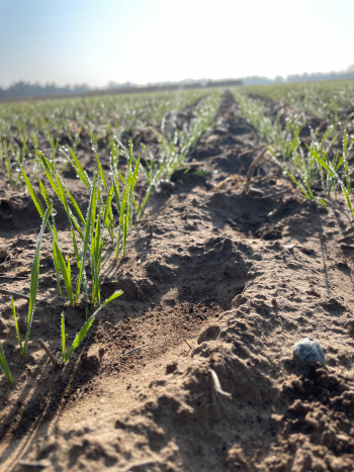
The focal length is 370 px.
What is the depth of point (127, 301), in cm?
34.4
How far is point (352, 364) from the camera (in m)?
0.258
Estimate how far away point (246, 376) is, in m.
0.242
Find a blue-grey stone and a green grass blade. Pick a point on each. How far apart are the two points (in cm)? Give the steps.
Blue-grey stone: pixel (308, 351), depth ≈ 25.2 cm
Green grass blade: pixel (35, 278), depth ≈ 24.4 cm
Difference in the image plane ≈ 18.7 cm
Depth difference = 25.2 - 24.4 = 0.8 cm
Straight-line distance = √(difference in the image plane² + depth difference²) = √(18.7² + 0.8²) = 18.7 cm
